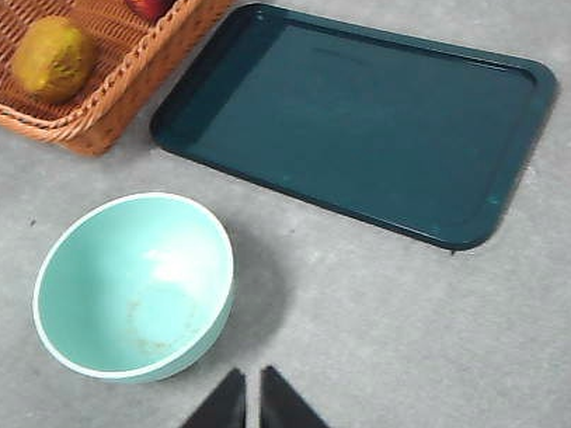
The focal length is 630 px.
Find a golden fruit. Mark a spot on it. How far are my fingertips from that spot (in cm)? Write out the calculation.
Where the fingertips would meet: at (254, 388), depth ≈ 12.3 cm
Golden fruit: at (52, 58), depth ≈ 48.1 cm
Ahead = object depth − fingertip depth = 48.1 − 12.3 = 35.8 cm
Right of the fingertips ≈ -15.1 cm
Down from the fingertips ≈ -16.5 cm
Straight-line distance = √(ahead² + right² + down²) = √(35.8² + (-15.1)² + (-16.5)²) = 42.2 cm
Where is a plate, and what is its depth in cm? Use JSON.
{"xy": [365, 118], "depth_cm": 45.6}
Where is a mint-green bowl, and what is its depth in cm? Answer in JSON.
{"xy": [136, 285], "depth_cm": 42.2}
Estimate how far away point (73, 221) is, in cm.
46.7
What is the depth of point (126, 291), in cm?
42.0
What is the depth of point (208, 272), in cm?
41.5
